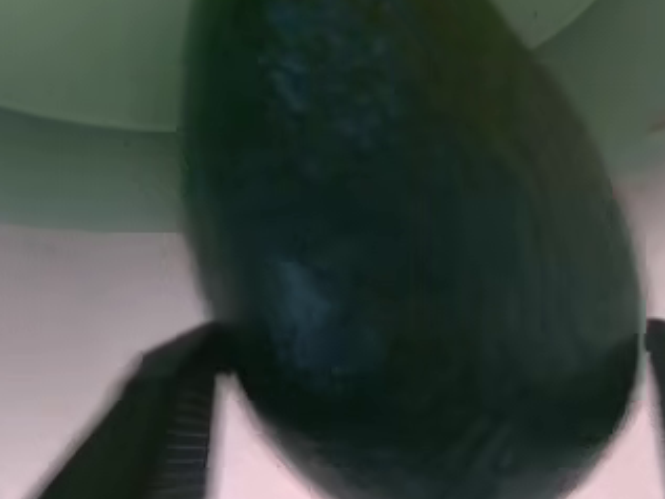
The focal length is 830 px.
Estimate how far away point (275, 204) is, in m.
0.094
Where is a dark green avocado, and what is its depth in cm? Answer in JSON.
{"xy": [408, 227], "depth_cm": 9.1}
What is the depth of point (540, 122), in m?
0.098
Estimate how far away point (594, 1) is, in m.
0.135
